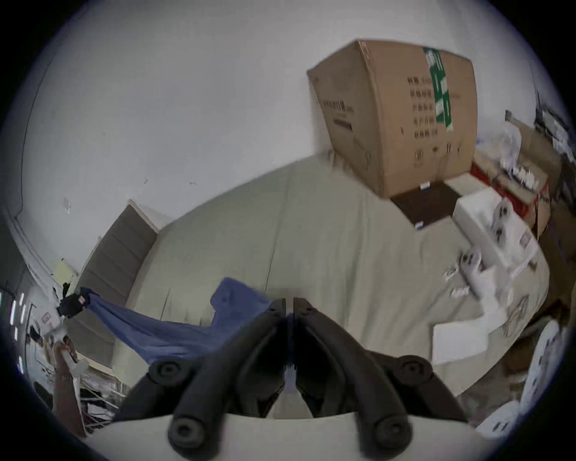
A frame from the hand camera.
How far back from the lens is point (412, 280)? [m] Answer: About 0.318 meters.
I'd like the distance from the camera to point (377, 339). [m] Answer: About 0.270 meters.
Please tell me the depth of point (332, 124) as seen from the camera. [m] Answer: About 0.743 meters.
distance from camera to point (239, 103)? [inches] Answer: About 29.1 inches.
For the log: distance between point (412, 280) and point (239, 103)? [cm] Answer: About 106.6 centimeters.
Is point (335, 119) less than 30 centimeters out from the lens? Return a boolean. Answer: False
